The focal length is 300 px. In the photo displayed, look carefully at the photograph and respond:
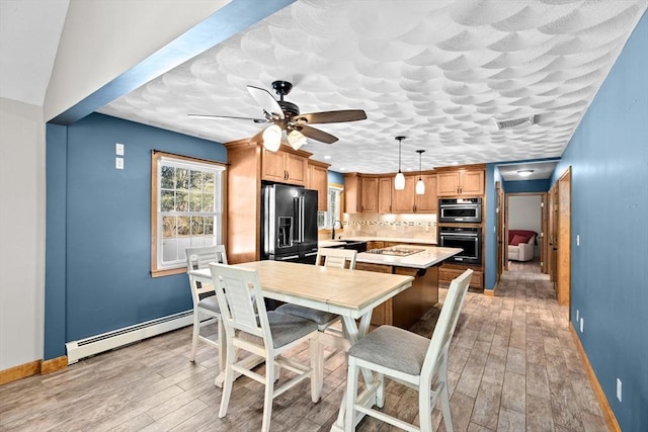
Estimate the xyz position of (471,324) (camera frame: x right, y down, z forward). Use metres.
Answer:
(1.89, 1.39, 3.89)

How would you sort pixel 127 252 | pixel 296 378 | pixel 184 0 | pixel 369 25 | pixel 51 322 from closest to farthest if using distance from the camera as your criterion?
1. pixel 184 0
2. pixel 369 25
3. pixel 296 378
4. pixel 51 322
5. pixel 127 252

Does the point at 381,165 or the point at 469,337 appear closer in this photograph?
the point at 469,337

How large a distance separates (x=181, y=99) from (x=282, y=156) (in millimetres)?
1838

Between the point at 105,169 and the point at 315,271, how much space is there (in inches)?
94.1

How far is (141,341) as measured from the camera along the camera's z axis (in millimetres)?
3309

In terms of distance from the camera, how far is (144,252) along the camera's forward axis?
341cm

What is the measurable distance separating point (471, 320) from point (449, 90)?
305 cm

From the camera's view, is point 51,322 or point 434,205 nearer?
point 51,322

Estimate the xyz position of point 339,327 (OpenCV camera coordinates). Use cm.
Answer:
(14, 102, 279)

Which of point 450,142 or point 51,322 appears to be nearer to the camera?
point 51,322

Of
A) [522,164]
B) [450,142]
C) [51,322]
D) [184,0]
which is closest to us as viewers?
[184,0]

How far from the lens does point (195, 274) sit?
262 centimetres

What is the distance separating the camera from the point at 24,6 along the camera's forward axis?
215cm

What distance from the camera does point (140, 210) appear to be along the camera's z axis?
3373 millimetres

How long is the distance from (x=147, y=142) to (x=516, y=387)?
4.29 metres

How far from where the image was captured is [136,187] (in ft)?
10.9

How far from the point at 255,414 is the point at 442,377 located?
1.27 meters

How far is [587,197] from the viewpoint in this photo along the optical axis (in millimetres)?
2766

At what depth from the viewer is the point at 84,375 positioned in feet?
8.57

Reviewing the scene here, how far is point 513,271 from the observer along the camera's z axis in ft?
25.5

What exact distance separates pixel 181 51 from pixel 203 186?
275 cm

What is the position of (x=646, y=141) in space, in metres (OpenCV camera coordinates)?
(1.58, -0.37, 1.49)
